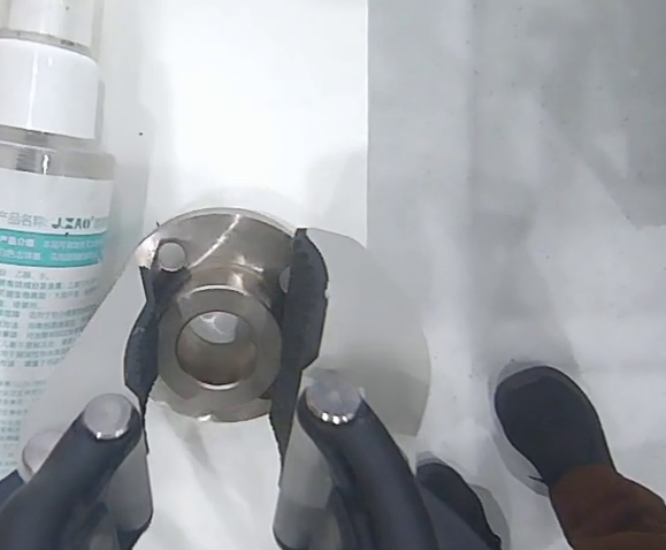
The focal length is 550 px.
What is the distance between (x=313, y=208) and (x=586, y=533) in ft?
2.306

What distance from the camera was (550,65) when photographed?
0.725 metres

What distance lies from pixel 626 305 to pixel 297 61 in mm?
762

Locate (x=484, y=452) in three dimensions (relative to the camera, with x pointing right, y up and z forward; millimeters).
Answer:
(212, -254, 825)

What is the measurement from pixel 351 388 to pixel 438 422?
0.766m

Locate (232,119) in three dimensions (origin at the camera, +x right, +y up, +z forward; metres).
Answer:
(-0.026, 0.039, 0.138)

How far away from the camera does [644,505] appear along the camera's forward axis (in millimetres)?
665

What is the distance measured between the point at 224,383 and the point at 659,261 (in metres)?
0.787

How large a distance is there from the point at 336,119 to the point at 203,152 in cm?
3.5

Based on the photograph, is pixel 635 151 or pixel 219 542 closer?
pixel 219 542

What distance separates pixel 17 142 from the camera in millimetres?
108

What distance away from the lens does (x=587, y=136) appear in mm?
742

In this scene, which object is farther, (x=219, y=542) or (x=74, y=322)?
(x=219, y=542)

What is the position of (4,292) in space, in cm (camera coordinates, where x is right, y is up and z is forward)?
(-7.2, -0.4, 11.1)

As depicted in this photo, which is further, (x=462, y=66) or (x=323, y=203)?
(x=462, y=66)

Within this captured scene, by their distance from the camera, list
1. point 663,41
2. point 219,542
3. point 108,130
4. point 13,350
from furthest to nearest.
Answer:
point 663,41
point 219,542
point 108,130
point 13,350

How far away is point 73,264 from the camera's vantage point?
118mm

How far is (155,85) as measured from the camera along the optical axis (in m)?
0.137

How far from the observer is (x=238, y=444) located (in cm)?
15.6

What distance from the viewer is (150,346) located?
106mm

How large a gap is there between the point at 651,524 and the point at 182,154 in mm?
704

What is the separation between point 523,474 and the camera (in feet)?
2.726

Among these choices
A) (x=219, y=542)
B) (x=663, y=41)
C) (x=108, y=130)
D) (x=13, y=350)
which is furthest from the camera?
(x=663, y=41)
